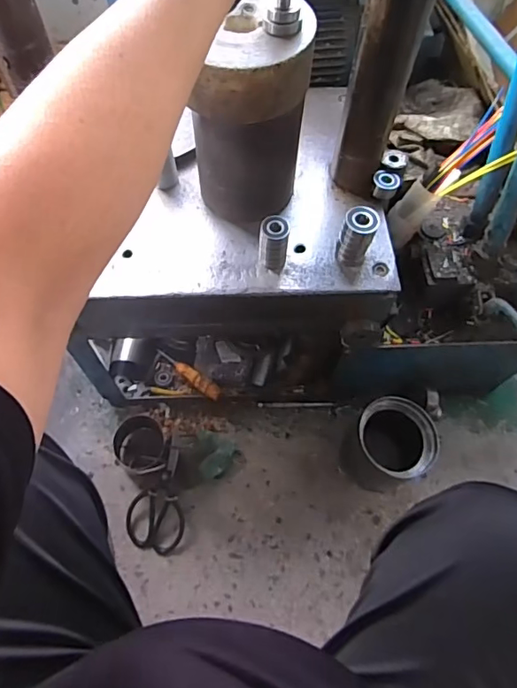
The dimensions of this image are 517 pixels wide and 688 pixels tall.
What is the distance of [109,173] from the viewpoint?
0.755ft

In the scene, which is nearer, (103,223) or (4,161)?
(4,161)

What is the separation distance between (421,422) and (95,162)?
75.9 cm

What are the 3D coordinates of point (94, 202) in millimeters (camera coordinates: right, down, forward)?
(-81, -70, 227)

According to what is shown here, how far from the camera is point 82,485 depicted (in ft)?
1.866

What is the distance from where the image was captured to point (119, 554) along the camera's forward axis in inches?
36.64

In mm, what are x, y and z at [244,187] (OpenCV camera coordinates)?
(-18, -188, 555)

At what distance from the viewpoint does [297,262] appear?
64.1 centimetres

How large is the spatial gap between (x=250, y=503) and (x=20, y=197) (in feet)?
2.738

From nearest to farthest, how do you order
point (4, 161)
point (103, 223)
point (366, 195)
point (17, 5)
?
point (4, 161)
point (103, 223)
point (17, 5)
point (366, 195)

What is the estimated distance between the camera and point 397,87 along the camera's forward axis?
0.525m

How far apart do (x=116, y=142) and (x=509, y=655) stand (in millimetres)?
489

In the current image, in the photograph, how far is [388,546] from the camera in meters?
0.584

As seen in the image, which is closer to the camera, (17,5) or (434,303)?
(17,5)

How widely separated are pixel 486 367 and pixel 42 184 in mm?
967

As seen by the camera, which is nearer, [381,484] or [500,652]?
[500,652]

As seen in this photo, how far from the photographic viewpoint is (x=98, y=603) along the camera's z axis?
0.531m

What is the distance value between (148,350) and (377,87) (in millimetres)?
692

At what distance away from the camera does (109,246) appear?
259mm

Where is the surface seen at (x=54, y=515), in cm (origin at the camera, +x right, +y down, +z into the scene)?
(-19.8, 15.4, 50.4)

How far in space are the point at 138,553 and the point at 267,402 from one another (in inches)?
13.52

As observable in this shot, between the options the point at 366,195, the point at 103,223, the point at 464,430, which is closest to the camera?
the point at 103,223

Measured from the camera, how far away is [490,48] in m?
0.650
